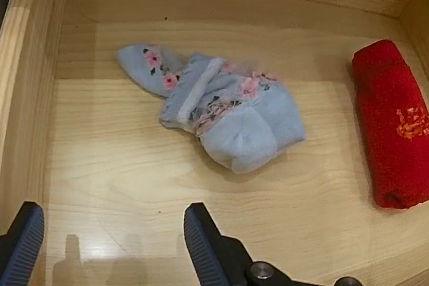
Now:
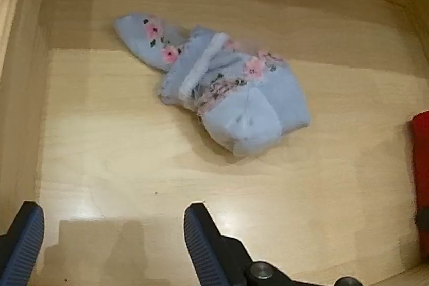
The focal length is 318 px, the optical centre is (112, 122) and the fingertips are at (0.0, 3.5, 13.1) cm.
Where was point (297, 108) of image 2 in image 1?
[292, 124]
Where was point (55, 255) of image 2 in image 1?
[63, 273]
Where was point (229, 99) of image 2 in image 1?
[226, 118]
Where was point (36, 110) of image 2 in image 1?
[44, 136]
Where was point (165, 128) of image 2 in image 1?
[166, 150]
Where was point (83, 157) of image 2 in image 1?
[89, 180]
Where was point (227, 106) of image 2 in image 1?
[224, 125]
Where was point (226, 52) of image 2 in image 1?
[222, 75]
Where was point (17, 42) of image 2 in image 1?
[25, 71]
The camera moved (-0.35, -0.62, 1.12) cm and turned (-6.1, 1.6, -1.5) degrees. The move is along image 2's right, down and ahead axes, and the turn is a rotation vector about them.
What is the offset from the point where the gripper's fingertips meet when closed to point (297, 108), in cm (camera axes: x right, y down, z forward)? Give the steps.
In image 1: (292, 124)
Lens distortion: too large to triangulate
Depth ~ 16.4 cm
Right of the camera ~ 10.9 cm
Down from the camera ~ -0.8 cm
Offset = (right, down, depth) - fingertips = (10.9, -0.8, 16.4) - (0.0, 3.5, 13.1) = (10.9, -4.3, 3.3) cm
Is that point where the fingertips would close? no
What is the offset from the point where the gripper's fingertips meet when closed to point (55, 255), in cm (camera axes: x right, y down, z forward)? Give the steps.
In image 1: (63, 273)
Lens distortion: too large to triangulate
Depth ~ 17.0 cm
Right of the camera ~ -3.3 cm
Down from the camera ~ 7.7 cm
Offset = (right, down, depth) - fingertips = (-3.3, 7.7, 17.0) - (0.0, 3.5, 13.1) = (-3.3, 4.2, 3.9) cm
Is that point where the fingertips would close? no
